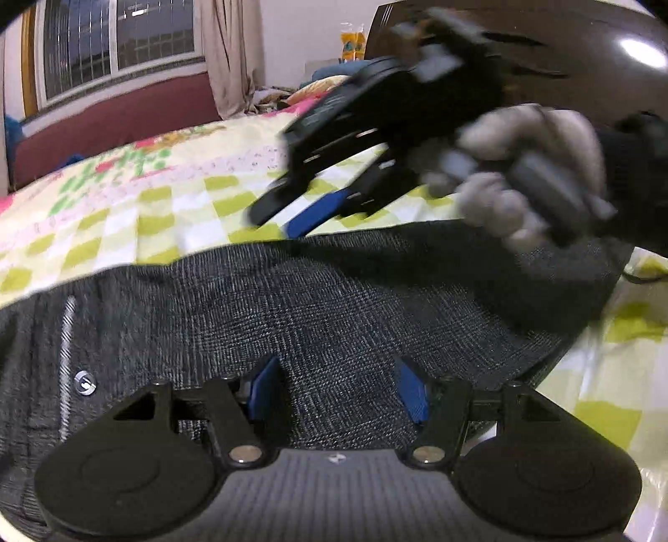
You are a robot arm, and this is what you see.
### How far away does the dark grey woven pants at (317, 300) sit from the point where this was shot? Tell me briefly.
Maybe 7.3 inches.

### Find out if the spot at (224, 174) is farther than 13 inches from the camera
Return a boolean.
True

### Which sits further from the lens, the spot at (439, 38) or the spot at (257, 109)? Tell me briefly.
The spot at (257, 109) lies farther out.

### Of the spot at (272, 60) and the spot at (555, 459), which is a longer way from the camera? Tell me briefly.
The spot at (272, 60) is more distant.

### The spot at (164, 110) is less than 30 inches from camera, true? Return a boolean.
False

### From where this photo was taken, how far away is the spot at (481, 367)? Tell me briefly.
6.6 inches.

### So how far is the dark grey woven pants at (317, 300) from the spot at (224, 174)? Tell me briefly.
Around 15.8 inches.

